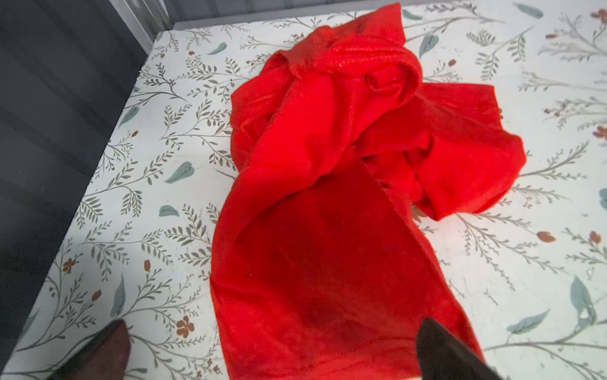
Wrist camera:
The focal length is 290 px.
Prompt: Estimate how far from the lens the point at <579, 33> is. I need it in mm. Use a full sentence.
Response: From the lens, the point at <579, 33> is about 286 mm away.

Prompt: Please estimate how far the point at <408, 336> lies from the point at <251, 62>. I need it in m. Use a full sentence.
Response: The point at <251, 62> lies at a distance from the point at <408, 336> of about 0.299 m.

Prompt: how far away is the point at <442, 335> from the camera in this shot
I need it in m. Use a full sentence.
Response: From the viewpoint of this photo, the point at <442, 335> is 0.090 m away.

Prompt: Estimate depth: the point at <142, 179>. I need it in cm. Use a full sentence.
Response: From the lens, the point at <142, 179> is about 28.7 cm away.

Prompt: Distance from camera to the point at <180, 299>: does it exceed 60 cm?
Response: no

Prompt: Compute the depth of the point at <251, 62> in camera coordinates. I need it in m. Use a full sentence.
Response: The point at <251, 62> has a depth from the camera of 0.334 m.

